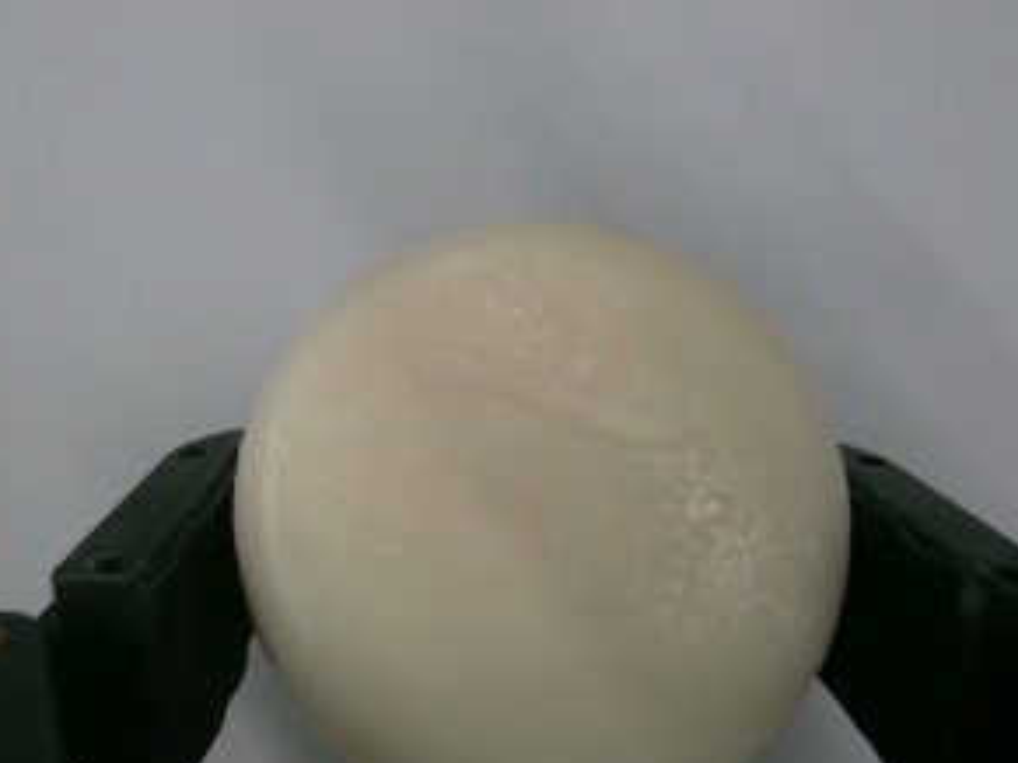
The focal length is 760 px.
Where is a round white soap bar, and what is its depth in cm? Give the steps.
Pixel: (540, 516)
Opposite edges: (239, 528), (844, 528)
Size in the image = 844 - 239 = 605 px
True size ≈ 5.9 cm
Distance = focal length · true size / size in the image = 760 · 5.9 / 605 = 7.4 cm
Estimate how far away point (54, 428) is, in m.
0.116
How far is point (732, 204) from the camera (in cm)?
12.4
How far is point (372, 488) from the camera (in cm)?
7.1
